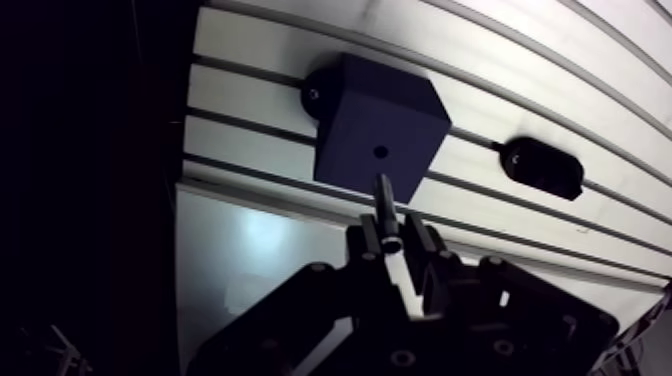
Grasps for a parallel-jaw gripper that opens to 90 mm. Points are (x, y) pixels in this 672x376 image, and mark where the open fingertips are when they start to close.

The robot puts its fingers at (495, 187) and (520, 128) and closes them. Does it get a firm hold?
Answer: No

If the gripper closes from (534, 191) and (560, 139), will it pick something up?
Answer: Yes

